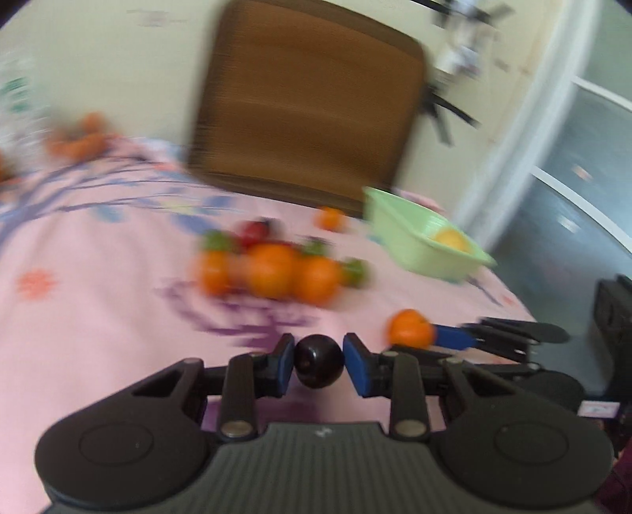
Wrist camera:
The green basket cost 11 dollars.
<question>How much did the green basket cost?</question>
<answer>11 dollars</answer>
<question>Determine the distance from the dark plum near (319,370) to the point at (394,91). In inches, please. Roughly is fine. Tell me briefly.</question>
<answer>approx 19 inches</answer>
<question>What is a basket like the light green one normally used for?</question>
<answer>Holding or carrying small items</answer>
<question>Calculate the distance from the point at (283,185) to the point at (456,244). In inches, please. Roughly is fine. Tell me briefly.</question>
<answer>That's roughly 11 inches.</answer>
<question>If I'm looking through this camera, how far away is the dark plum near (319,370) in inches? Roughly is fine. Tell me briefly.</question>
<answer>It's about 5 inches away.</answer>
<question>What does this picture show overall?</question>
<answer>A black robotic gripper holds a small, dark round object above a pink patterned cloth, with colorful round items and a container blurred behind it.</answer>
